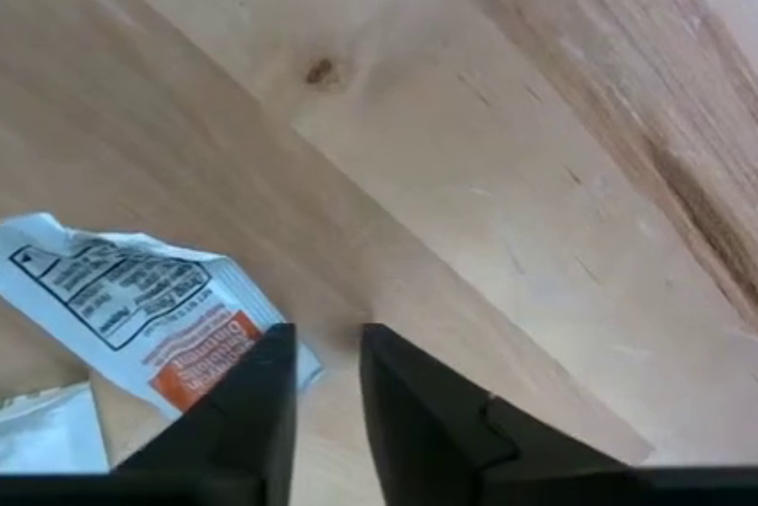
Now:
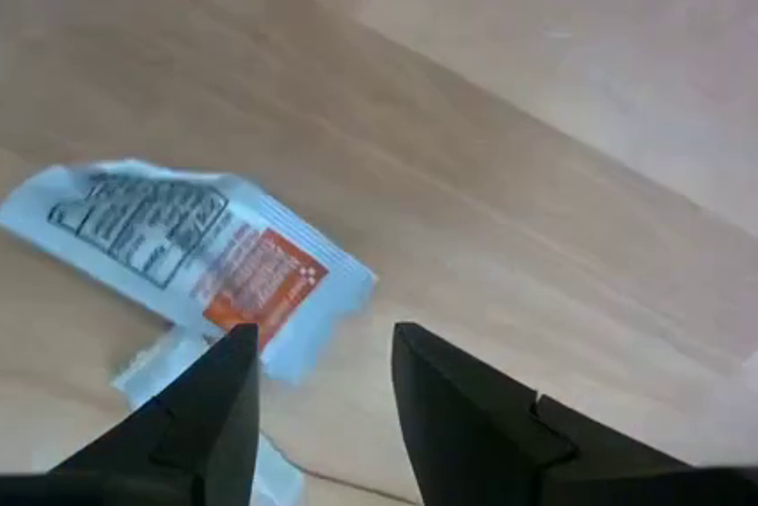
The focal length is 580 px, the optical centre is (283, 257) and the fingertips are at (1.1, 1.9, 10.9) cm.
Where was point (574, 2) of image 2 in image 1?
[496, 166]
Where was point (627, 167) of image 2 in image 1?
[513, 324]
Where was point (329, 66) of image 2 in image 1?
[258, 166]
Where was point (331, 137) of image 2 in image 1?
[247, 235]
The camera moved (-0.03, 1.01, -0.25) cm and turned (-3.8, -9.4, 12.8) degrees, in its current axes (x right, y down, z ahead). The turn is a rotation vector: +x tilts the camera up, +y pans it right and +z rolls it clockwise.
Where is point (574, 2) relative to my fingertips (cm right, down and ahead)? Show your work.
Match in image 1: (496, 166)
Lens distortion: small
Corrected for the turn = (496, 166) rotated by (3.8, 9.4, -12.8) degrees = (582, 57)
Disparity in y = 57 - 2 = 55 px
Pixels from centre = 57 - 257 = -200 px
Depth = (focal length · move down - pixels from centre · move ahead) / disparity = (580 · 1.01 - (-200) · (-0.25)) / 55 = (585.8 - 50) / 55 = 535.8 / 55 = 9.7 cm
Right of the camera = (x - centre x) · depth / focal length = (574 - 283) · 9.7 / 580 = 4.9 cm
Down from the camera = (y - centre y) · depth / focal length = (2 - 257) · 9.7 / 580 = -4.3 cm
Offset = (right, down, depth) - fingertips = (4.9, -4.3, 9.7) - (1.1, 1.9, 10.9) = (3.8, -6.2, -1.2) cm
Between the fingers? no
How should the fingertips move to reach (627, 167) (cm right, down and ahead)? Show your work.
Match in image 1: (513, 324)
Lens distortion: small
Corrected for the turn = (513, 324) rotated by (3.8, 9.4, -12.8) degrees = (636, 222)
Disparity in y = 222 - 167 = 55 px
Pixels from centre = 222 - 257 = -35 px
Depth = (focal length · move down - pixels from centre · move ahead) / disparity = (580 · 1.01 - (-35) · (-0.25)) / 55 = (585.8 - 8.75) / 55 = 577.05 / 55 = 10.5 cm
Right of the camera = (x - centre x) · depth / focal length = (627 - 283) · 10.5 / 580 = 6.2 cm
Down from the camera = (y - centre y) · depth / focal length = (167 - 257) · 10.5 / 580 = -1.6 cm
Offset = (right, down, depth) - fingertips = (6.2, -1.6, 10.5) - (1.1, 1.9, 10.9) = (5.1, -3.5, -0.4) cm
Between the fingers? no
